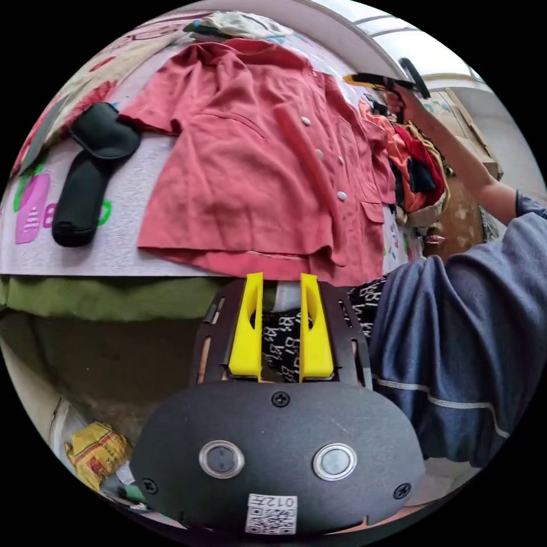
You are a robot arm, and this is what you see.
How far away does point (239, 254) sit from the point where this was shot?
~21 cm
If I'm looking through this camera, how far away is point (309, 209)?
~26 cm
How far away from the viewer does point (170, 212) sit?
~16 cm
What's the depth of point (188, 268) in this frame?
~19 cm
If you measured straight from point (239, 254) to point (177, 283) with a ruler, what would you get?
~9 cm
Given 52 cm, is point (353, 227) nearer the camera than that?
yes
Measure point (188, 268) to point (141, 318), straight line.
~10 cm
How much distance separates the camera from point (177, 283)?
~19 cm
